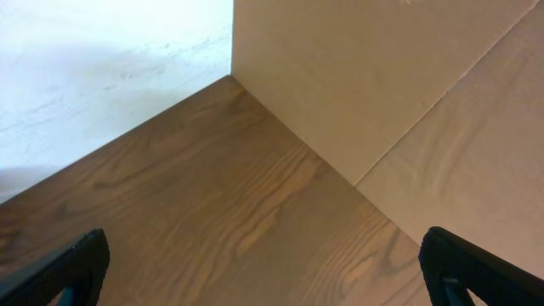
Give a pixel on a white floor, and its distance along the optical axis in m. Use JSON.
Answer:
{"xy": [101, 69], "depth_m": 0.453}

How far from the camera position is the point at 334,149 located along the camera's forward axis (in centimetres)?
57.6

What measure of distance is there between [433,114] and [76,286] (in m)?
0.412

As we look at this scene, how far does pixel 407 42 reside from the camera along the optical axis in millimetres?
341

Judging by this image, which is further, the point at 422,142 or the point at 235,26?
the point at 235,26

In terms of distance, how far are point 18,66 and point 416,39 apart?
0.514 meters

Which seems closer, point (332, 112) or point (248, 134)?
point (332, 112)

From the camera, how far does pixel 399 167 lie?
1.543 ft

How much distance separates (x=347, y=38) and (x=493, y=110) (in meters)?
0.205

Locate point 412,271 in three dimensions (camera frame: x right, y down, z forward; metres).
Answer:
(0.274, 0.229, 0.524)

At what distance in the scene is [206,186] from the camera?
1.834 ft

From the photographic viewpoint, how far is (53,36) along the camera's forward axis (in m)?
0.369

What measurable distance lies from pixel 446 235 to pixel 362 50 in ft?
1.201

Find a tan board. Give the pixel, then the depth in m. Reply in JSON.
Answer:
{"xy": [383, 76], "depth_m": 0.393}

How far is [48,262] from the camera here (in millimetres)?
69

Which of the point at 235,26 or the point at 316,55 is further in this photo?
the point at 235,26

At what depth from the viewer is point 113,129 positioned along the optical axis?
0.565m

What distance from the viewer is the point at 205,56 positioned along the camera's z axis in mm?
613

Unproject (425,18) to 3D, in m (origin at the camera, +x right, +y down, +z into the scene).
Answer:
(0.178, -0.153, 0.312)
